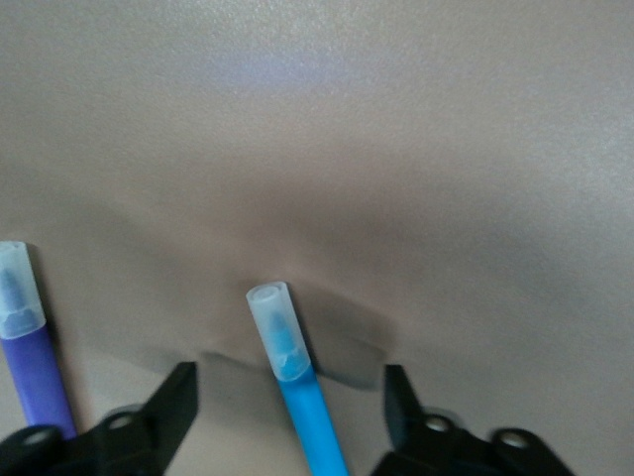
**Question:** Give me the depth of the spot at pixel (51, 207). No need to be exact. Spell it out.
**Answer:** fourteen centimetres

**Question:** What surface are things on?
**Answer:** They are on a plain, smooth, greyish-beige surface with a slight sheen.

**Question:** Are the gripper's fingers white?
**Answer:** No, the gripper's fingers are black.

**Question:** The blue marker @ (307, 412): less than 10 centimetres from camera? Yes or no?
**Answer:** no

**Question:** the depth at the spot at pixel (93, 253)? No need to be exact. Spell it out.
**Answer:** fifteen centimetres

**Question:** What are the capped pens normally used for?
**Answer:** Drawing, coloring or writing

